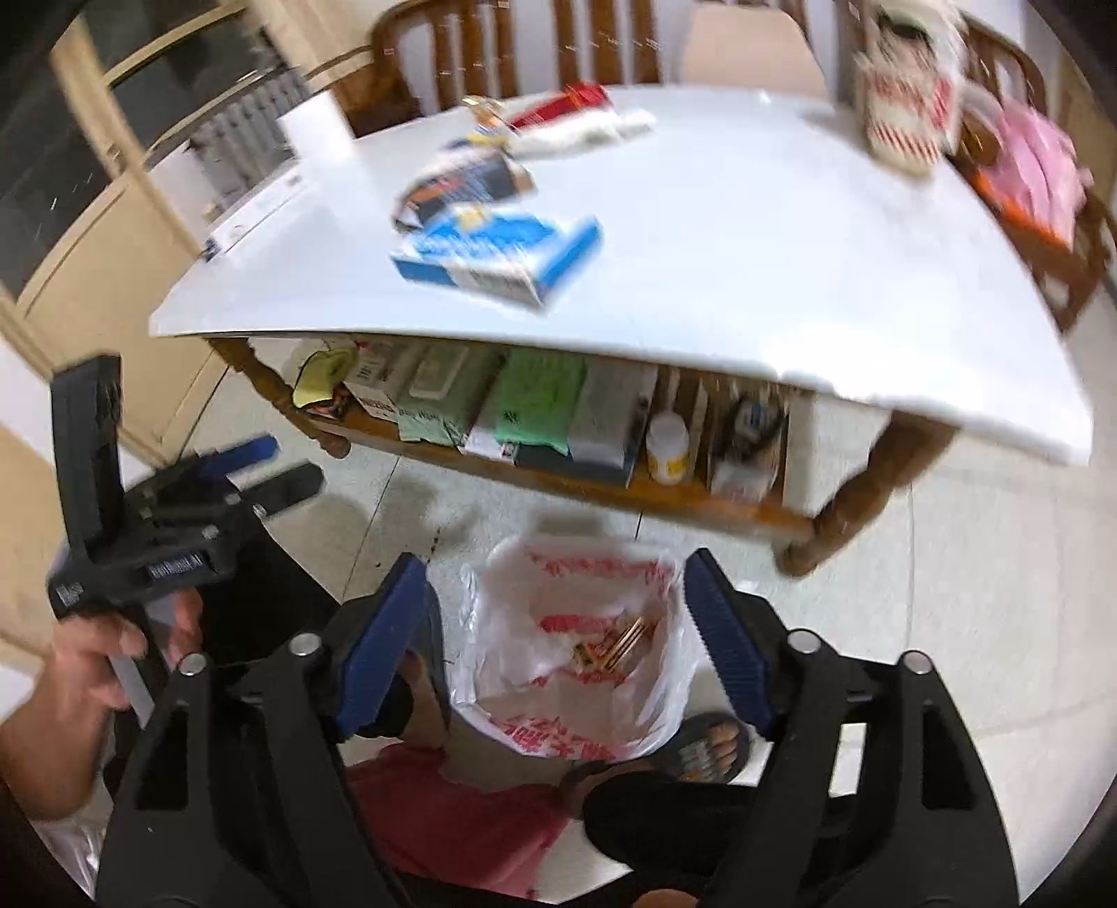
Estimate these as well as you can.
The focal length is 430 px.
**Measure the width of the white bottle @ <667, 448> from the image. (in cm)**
4.8 cm

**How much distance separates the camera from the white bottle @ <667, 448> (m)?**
0.448 m

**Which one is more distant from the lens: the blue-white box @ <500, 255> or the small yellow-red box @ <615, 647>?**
The small yellow-red box

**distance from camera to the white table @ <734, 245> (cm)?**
20.0 cm

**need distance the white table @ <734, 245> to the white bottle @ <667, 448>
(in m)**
0.271 m

